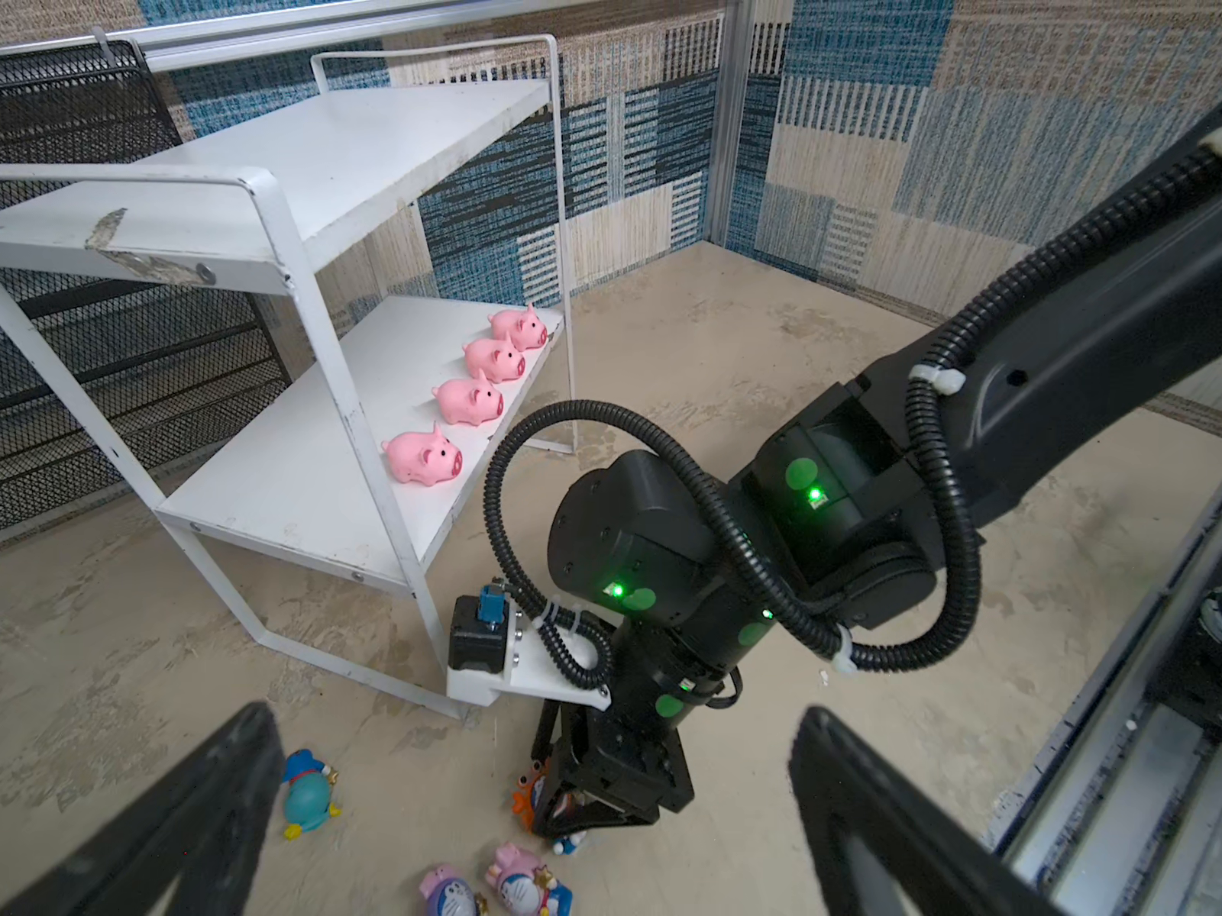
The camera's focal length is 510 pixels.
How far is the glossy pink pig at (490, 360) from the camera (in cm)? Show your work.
Physical size ≈ 4.5 cm
Edge pixels: (466, 363), (524, 356)
Size in pixels = √((524 − 466)² + (363 − 356)²) = 58 px
Distance from the camera = focal length × physical size ÷ size in pixels = 510 × 4.5 ÷ 58 = 39.6 cm
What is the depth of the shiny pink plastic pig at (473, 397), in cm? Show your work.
Physical size ≈ 4.2 cm
Edge pixels: (441, 411), (496, 389)
Size in pixels = √((496 − 441)² + (411 − 389)²) = 59 px
Distance from the camera = focal length × physical size ÷ size in pixels = 510 × 4.2 ÷ 59 = 36.3 cm
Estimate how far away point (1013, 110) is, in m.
0.590
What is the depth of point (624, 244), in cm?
90.3
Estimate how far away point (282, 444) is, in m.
0.378
